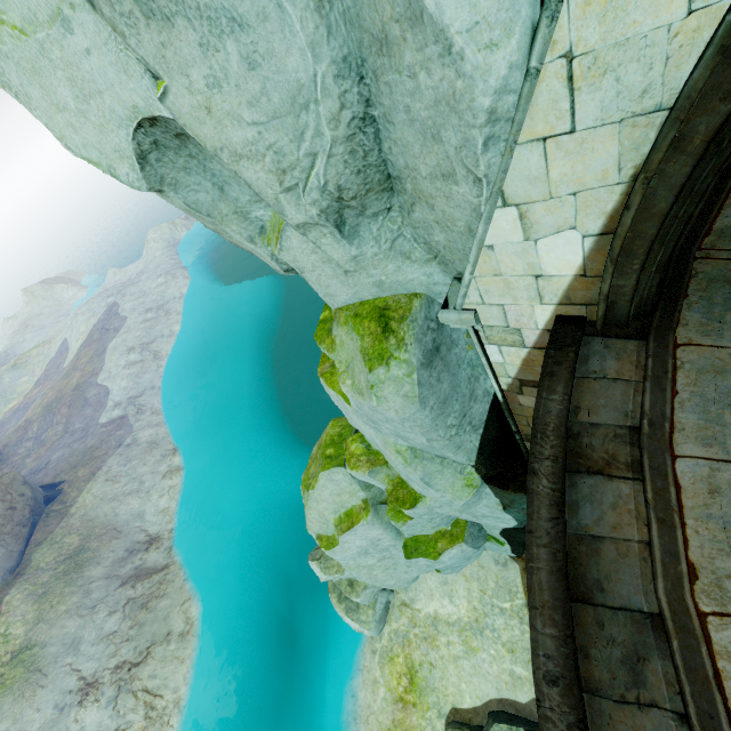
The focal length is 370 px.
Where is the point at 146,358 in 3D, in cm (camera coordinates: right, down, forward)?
(-2437, -83, 4072)

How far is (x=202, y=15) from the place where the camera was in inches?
93.1

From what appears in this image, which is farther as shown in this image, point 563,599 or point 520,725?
point 520,725

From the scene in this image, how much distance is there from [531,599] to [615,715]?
0.67 meters

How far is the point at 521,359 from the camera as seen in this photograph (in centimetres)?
463

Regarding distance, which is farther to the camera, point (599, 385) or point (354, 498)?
point (354, 498)

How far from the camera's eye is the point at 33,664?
19344 millimetres

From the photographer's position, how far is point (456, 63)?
2049mm

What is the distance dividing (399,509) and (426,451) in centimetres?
527

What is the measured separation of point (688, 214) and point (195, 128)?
151 inches

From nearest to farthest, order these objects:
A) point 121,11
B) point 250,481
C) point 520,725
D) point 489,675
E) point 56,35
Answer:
point 121,11 < point 56,35 < point 520,725 < point 489,675 < point 250,481

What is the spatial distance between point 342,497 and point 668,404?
10121 mm

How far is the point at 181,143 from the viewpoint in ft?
12.6

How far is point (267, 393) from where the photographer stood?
114 feet

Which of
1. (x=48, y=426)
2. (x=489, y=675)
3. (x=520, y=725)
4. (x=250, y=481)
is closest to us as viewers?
(x=520, y=725)

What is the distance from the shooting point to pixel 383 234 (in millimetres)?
4328

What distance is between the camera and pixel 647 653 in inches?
88.0

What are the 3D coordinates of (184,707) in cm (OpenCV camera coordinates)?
(-941, 1778, 1900)

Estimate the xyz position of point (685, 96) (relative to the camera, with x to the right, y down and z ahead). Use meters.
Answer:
(1.59, -1.34, 1.82)

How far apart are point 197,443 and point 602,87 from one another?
3406cm

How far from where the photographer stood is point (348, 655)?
16.9m

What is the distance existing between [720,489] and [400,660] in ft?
54.7

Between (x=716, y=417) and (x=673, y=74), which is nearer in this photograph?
(x=673, y=74)
